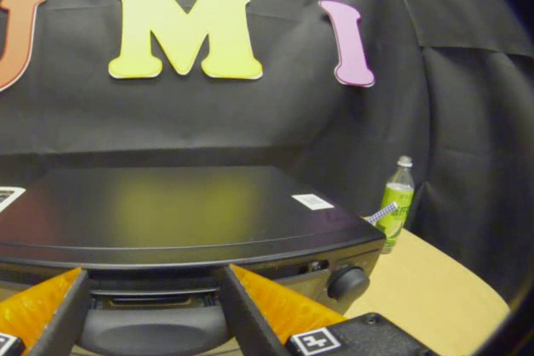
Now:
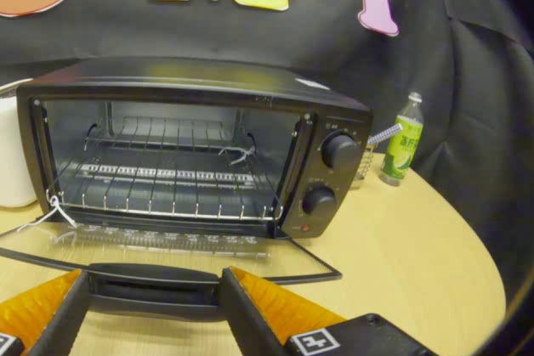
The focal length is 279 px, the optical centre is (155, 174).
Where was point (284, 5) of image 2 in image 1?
[258, 73]
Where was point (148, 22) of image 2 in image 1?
[111, 106]
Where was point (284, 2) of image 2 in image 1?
[257, 69]
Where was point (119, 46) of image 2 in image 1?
[80, 136]
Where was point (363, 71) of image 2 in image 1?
[342, 134]
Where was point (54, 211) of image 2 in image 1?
out of view
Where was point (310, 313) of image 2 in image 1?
on the gripper
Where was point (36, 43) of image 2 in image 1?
out of view
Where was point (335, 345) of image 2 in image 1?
on the gripper
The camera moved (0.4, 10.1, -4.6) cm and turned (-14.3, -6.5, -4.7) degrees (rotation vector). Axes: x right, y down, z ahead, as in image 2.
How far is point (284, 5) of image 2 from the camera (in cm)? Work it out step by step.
In image 1: (258, 73)
Lens distortion: too large to triangulate
Estimated depth: about 48.9 cm
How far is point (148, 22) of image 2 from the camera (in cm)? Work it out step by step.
In image 1: (111, 106)
Lens distortion: too large to triangulate
Estimated depth: about 53.7 cm
